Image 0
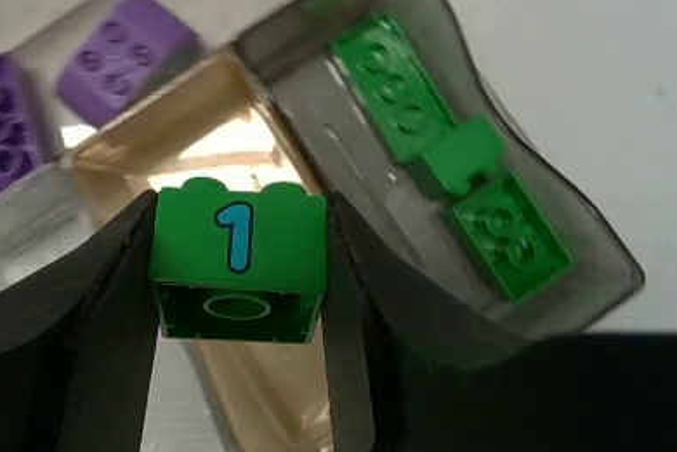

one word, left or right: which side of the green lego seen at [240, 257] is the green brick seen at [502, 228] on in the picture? right
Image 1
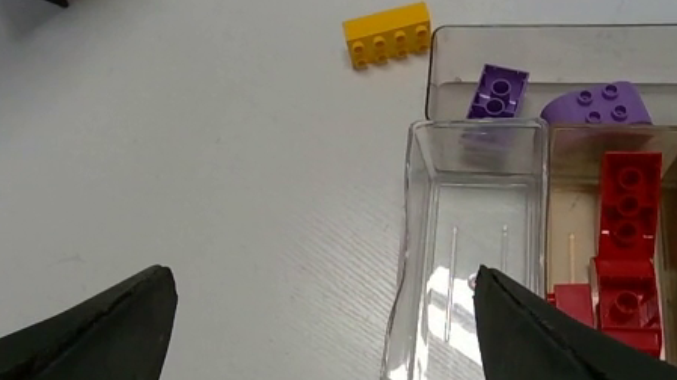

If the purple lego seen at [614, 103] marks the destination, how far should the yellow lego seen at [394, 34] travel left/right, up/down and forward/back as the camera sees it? right 13.2 centimeters, down 6.4 centimeters, back 7.0 centimeters
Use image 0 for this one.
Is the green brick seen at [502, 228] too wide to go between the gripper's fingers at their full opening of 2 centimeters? yes
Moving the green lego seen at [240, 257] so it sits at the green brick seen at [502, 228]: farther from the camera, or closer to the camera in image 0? farther
